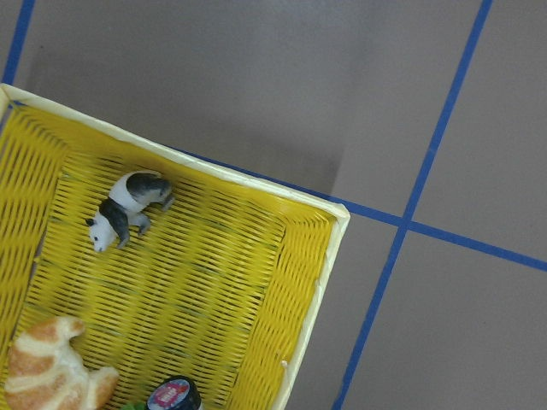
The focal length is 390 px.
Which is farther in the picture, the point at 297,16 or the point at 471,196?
the point at 471,196

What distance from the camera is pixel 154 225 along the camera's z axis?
0.375 m

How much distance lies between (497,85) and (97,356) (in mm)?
481

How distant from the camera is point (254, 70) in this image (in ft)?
1.223

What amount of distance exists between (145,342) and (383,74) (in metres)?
0.352

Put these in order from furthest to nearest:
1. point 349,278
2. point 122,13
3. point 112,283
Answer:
point 349,278
point 112,283
point 122,13

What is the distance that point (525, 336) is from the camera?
43.6cm

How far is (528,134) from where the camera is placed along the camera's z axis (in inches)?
16.01

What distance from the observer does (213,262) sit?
384 mm

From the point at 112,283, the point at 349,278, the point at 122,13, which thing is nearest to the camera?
the point at 122,13

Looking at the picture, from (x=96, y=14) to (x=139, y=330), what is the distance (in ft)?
0.979

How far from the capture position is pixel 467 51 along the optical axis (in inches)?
15.30

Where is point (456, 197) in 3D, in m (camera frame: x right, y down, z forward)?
(0.189, -0.006, 0.408)

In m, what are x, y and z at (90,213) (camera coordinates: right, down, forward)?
(-0.171, 0.009, 0.367)

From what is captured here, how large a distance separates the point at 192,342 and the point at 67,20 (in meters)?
0.323

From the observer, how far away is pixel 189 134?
0.374m

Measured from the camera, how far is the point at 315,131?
38.6 centimetres

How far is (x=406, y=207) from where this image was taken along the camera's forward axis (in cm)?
40.4

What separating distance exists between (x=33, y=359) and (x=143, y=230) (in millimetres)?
143

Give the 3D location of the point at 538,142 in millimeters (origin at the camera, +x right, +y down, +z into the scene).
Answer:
(276, -64, 409)

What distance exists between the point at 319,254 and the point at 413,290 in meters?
0.144

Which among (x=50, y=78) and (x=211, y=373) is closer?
(x=50, y=78)
